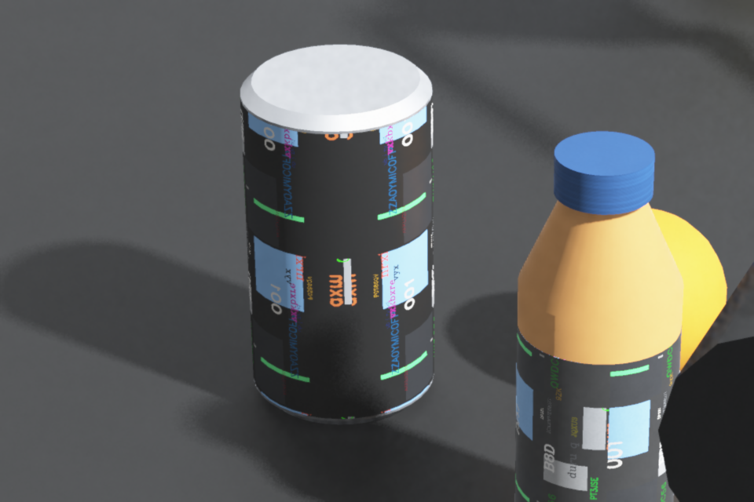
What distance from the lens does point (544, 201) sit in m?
1.027

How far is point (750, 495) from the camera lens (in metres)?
0.530

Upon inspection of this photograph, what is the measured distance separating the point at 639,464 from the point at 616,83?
0.390 meters

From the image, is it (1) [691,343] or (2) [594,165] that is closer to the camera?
(2) [594,165]

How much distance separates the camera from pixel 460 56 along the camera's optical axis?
3.801 ft

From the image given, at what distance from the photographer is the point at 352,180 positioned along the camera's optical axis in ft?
2.718

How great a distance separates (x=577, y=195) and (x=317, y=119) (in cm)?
12.1

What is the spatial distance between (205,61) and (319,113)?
1.128 feet

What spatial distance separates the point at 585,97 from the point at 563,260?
1.256ft

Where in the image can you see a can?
[339, 231]

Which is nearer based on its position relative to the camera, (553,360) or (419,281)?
(553,360)

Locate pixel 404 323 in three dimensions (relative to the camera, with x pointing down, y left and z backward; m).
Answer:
(0.025, -0.010, -0.865)

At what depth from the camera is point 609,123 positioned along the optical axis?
1.092m

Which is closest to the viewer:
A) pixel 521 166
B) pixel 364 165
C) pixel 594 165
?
pixel 594 165

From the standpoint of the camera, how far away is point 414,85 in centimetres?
84.0

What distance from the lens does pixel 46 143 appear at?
1.084 meters

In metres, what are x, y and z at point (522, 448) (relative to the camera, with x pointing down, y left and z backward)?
(0.062, -0.046, -0.780)

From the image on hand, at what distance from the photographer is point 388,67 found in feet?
2.801
